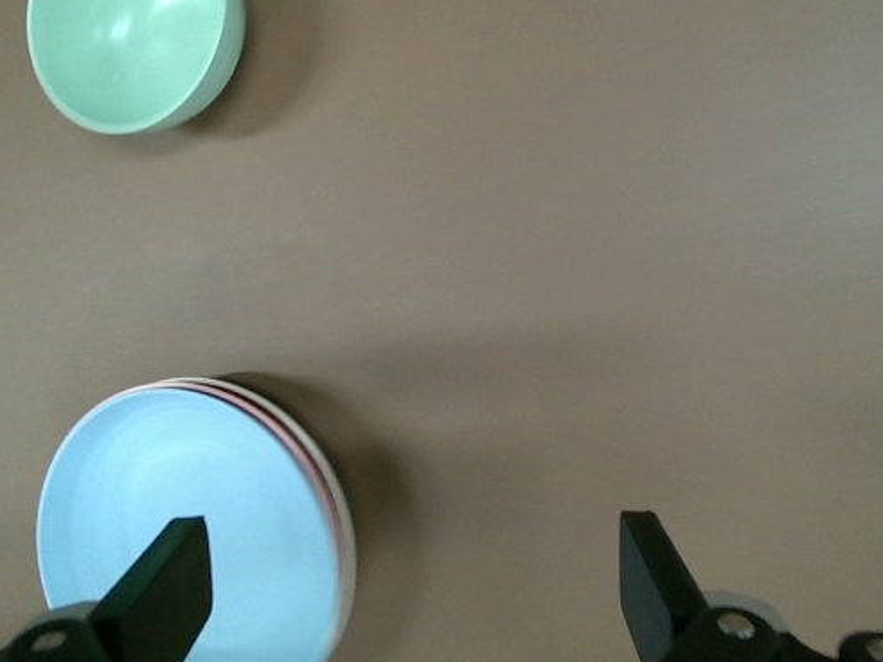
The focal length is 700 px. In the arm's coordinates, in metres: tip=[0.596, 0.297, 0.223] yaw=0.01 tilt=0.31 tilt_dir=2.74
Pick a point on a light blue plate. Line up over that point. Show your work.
Light blue plate: pixel (151, 457)
Where the gripper would land: (555, 384)
Error right in the picture ≈ -0.228 m
Error up in the picture ≈ -0.044 m
Picture right, in the arm's axes = (cos(yaw), sin(yaw)) = (cos(0.01), sin(0.01)) = (1.000, 0.010)
Picture up, in the arm's axes = (-sin(yaw), cos(yaw)) = (-0.010, 1.000)
Move = error right * picture right + error up * picture up = -0.228 * (1.000, 0.010) + (-0.044) * (-0.010, 1.000) = (-0.228, -0.046) m
Goal = tip + move = (0.596, 0.297) + (-0.228, -0.046) = (0.368, 0.251) m
Length of the move = sqrt((-0.228)^2 + (-0.046)^2) = 0.233 m
Lined up to begin with (within 0.02 m)? 0.233 >= 0.02, so no
